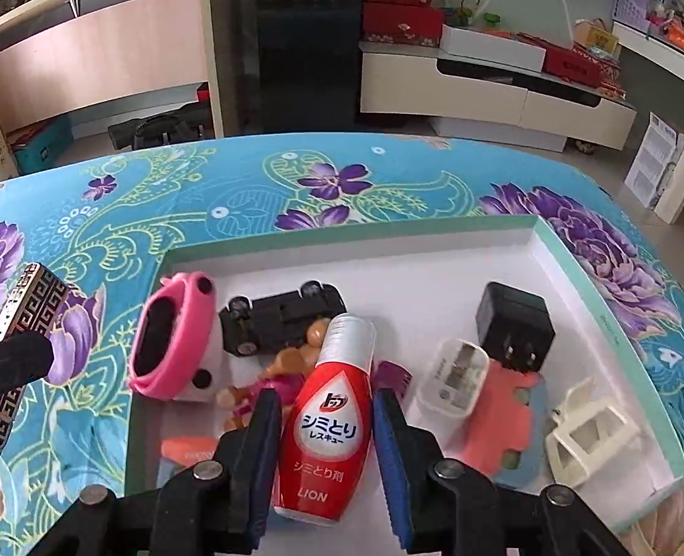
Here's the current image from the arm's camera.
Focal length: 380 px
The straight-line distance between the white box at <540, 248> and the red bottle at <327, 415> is 24.9 centimeters.
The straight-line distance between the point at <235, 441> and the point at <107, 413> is 14.9 centimeters.
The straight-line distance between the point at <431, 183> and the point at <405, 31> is 120.2 centimeters.
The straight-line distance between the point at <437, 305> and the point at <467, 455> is 10.8 centimeters.
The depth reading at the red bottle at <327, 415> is 11.1 centimeters.
